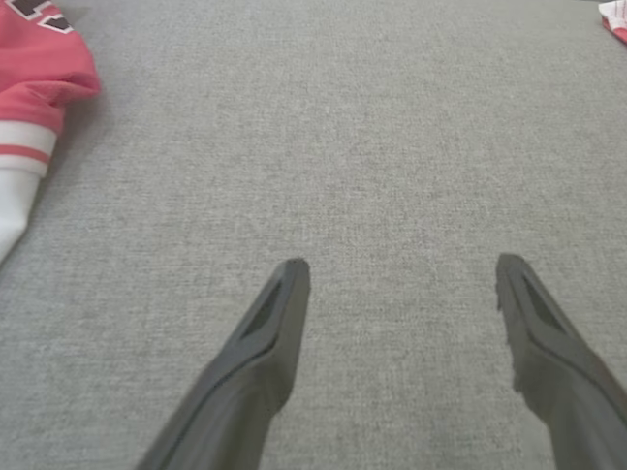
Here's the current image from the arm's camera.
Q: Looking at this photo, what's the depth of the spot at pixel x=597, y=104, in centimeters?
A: 22 centimeters.
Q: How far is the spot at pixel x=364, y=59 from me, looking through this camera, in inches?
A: 10 inches.
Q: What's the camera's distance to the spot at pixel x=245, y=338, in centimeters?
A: 8 centimeters.
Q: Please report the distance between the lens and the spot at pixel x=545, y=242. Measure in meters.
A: 0.16 meters.
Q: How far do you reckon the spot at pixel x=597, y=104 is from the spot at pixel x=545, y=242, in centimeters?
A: 11 centimeters.
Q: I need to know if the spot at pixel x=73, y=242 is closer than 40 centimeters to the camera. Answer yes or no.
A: Yes.
